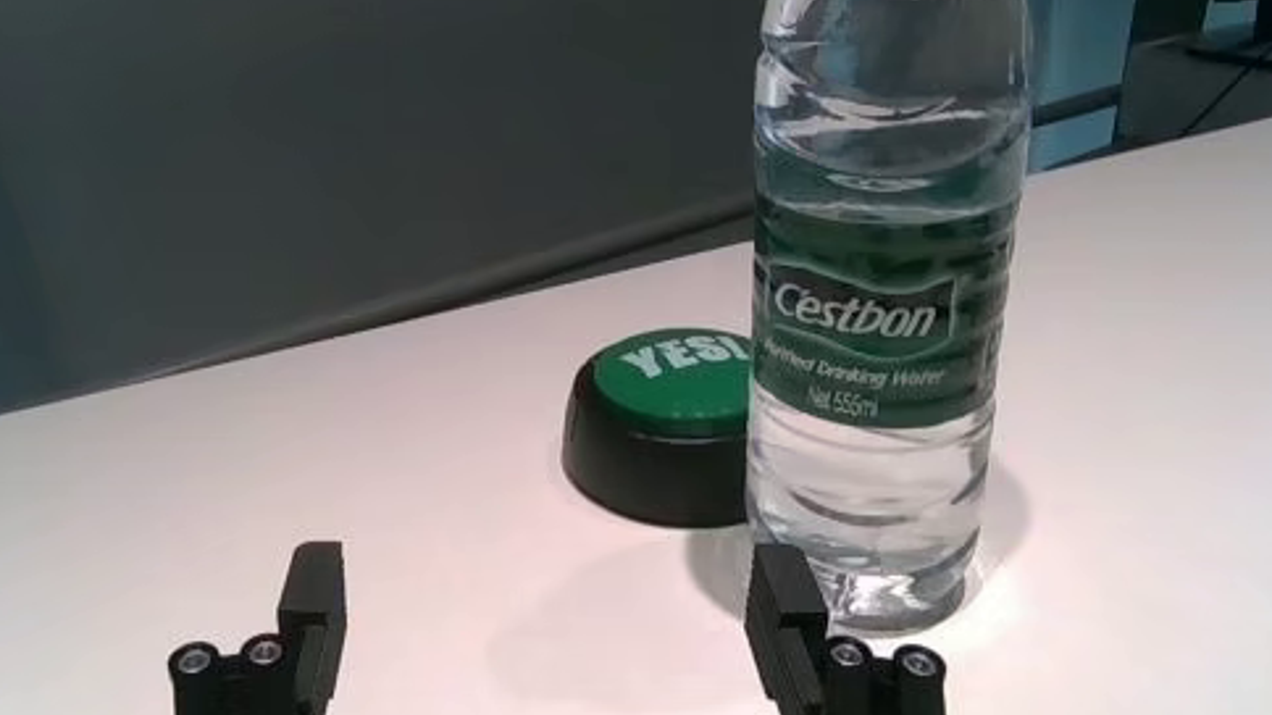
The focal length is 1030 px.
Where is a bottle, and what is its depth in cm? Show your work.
Pixel: (889, 95)
Opposite edges: (754, 152), (1022, 158)
Apparent size = √((1022 - 754)² + (158 - 152)²) = 268 px
Real size ≈ 5.8 cm
Depth = focal length · real size / apparent size = 1030 · 5.8 / 268 = 22.3 cm
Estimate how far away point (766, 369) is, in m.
0.26
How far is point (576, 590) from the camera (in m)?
0.30
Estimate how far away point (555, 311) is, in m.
0.49
